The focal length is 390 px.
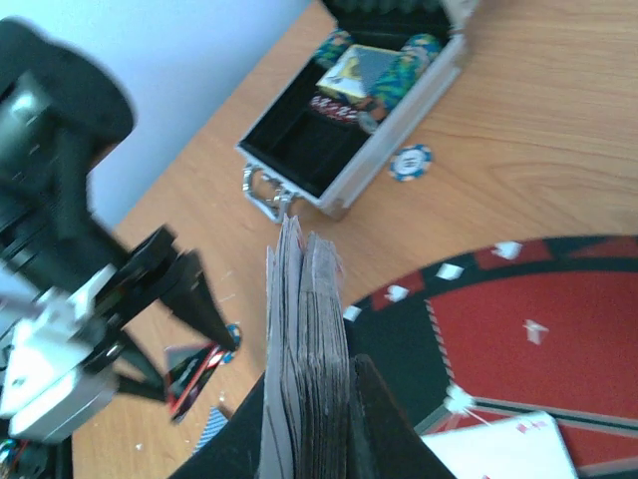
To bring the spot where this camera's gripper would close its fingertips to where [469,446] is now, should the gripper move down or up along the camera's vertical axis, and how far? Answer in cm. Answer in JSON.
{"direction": "down", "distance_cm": 8.7}

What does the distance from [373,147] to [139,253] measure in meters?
0.219

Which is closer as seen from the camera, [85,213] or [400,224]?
[85,213]

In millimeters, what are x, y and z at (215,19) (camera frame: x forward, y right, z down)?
(677, -180, -381)

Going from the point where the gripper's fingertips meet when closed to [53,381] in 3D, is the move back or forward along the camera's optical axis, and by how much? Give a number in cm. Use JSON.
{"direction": "forward", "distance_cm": 8.5}

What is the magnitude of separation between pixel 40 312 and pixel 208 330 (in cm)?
10.8

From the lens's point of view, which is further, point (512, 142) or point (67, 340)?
point (512, 142)

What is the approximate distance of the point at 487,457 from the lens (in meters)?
0.213

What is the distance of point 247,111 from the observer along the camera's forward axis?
608 millimetres

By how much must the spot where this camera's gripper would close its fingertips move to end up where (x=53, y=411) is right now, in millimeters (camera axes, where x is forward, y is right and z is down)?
(84, -125, 48)

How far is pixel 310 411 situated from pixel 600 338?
0.207m

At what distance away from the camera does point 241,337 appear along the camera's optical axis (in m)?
0.374

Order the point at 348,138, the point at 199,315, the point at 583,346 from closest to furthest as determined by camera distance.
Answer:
1. the point at 583,346
2. the point at 199,315
3. the point at 348,138

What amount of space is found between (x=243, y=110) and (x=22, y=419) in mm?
526

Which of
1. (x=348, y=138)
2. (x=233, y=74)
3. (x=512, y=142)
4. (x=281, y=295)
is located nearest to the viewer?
(x=281, y=295)

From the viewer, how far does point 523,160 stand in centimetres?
29.3

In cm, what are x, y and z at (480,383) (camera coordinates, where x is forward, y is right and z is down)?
(23.4, 9.8, 8.8)

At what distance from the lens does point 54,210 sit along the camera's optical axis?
8.70 inches

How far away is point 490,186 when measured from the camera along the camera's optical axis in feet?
0.978

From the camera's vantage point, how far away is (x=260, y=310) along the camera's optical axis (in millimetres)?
377

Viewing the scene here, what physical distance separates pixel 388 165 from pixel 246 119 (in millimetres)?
306

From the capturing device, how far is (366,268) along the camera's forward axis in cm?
32.9

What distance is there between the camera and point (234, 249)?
1.475ft

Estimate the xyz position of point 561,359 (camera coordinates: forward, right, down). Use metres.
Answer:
(0.217, 0.136, 0.068)

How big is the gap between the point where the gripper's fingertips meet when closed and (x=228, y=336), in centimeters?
20.2

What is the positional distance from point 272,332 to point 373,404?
0.088ft

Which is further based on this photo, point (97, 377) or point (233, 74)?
point (233, 74)
